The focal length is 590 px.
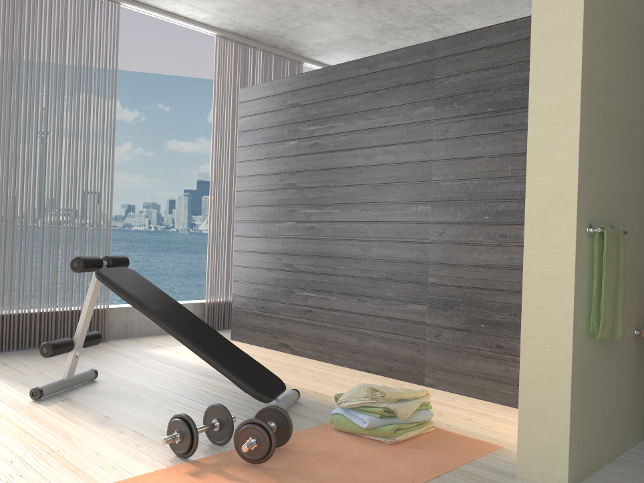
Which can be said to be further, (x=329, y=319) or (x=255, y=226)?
(x=255, y=226)

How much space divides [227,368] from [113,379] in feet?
3.43

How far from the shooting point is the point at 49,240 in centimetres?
441

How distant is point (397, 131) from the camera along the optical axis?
3.85 metres

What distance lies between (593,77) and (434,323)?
5.93 ft

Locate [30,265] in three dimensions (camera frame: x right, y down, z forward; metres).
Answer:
(-2.13, 0.18, 4.32)

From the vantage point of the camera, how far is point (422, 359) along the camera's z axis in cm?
367

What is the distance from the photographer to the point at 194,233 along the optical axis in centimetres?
3354

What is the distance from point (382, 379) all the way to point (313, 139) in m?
1.81

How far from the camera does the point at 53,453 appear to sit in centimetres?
234

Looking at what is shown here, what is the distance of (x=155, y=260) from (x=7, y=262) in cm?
2967

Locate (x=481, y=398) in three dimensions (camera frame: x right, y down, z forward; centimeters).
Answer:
(91, 89, 338)

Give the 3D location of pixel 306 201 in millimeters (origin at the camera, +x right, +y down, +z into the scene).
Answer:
(-118, -301, 4437)

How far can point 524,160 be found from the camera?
3234 mm

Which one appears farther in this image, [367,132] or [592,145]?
[367,132]

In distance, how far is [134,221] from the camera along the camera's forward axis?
32.7m

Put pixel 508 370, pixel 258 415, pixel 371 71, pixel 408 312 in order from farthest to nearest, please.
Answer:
pixel 371 71, pixel 408 312, pixel 508 370, pixel 258 415

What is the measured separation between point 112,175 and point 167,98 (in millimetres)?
30101

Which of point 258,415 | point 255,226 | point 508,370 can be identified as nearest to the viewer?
point 258,415

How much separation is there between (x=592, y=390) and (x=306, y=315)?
2.39 metres

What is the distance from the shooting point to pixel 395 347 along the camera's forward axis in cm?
382

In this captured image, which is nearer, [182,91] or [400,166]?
[400,166]

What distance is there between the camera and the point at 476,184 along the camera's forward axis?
3433 mm
